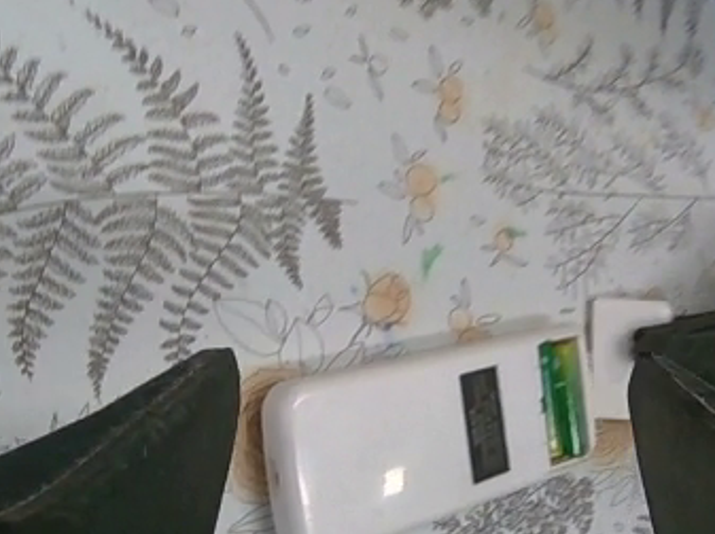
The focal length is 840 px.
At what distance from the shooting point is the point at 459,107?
300mm

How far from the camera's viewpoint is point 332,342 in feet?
0.873

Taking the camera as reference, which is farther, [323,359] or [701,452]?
[323,359]

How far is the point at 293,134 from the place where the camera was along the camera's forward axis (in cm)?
26.3

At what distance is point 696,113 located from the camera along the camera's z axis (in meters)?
0.377

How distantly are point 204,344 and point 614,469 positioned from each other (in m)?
0.185

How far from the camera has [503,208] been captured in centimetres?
30.8

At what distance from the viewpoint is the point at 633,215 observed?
0.349 meters

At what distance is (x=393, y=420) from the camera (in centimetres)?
25.4

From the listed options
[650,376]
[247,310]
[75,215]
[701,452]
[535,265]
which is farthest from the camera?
[535,265]

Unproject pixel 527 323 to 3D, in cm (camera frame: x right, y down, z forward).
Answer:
(6.5, 2.1, 31.2)

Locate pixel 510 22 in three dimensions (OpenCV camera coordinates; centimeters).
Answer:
(5.9, -9.4, 31.5)

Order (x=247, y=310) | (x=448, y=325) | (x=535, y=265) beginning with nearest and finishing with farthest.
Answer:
(x=247, y=310) → (x=448, y=325) → (x=535, y=265)

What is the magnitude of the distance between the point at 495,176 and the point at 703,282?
0.135 m

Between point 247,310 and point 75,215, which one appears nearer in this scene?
point 75,215

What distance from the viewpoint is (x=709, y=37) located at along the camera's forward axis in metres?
0.387

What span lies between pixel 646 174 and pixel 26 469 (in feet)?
1.029

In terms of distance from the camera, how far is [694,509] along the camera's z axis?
11.0 centimetres

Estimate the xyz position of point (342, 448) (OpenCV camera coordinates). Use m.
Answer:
(-0.004, 0.053, 0.244)

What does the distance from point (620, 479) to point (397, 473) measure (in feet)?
0.425

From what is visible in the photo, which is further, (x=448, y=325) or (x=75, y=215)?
(x=448, y=325)

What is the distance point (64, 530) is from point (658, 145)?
32.9cm

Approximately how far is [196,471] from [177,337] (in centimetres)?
11.1
